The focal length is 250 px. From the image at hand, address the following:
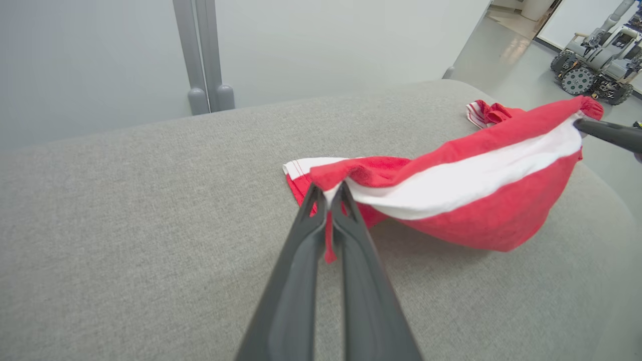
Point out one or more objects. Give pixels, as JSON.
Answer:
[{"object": "red cloth", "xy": [476, 200]}]

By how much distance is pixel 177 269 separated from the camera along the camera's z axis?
0.199 metres

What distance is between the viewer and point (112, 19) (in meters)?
0.422

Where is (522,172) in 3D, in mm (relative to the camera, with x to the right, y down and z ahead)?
(143, 1, 170)

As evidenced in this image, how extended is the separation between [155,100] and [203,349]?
57.3cm

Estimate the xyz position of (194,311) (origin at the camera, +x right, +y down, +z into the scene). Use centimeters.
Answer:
(-9.7, 10.7, 18.3)

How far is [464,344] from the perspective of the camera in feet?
0.690

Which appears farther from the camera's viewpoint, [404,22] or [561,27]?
[561,27]

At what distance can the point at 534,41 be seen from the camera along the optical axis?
3090mm

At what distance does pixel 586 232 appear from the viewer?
34.8 cm

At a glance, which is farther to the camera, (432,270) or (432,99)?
(432,99)

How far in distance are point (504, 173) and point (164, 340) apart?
26.7cm

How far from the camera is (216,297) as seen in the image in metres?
0.192

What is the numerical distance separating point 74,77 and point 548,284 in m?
0.828

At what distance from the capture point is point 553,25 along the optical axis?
2826 millimetres

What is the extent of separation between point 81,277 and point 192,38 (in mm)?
501

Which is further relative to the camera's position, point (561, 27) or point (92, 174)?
point (561, 27)

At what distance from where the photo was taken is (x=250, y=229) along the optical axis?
234mm
